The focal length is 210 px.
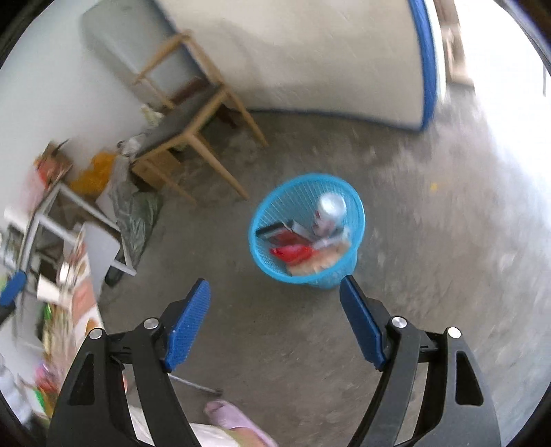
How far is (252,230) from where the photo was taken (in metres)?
0.47

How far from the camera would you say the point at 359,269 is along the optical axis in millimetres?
528

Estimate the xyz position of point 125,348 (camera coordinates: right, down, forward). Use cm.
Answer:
(-6.2, 5.1, 6.2)

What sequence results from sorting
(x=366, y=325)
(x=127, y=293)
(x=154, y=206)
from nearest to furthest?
(x=366, y=325) → (x=127, y=293) → (x=154, y=206)

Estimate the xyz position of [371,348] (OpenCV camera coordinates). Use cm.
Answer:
(3.9, 4.9, 6.8)

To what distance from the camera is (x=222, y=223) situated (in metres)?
0.87

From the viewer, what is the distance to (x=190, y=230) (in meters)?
0.95

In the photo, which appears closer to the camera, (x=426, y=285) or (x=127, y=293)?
(x=426, y=285)

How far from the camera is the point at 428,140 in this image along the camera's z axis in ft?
1.95

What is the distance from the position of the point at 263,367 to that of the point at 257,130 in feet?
3.08

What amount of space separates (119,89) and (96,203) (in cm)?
112.6

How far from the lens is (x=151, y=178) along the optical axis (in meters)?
1.30

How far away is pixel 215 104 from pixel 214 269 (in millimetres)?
613

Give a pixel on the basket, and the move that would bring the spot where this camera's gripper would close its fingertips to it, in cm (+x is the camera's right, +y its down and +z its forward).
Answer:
[265,265], offset (-1.5, 3.7, 27.9)

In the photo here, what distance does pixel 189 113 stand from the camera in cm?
60.3

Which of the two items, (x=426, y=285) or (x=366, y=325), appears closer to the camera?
(x=366, y=325)

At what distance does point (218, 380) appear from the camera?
0.54 meters

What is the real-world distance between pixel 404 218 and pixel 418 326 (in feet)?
0.99
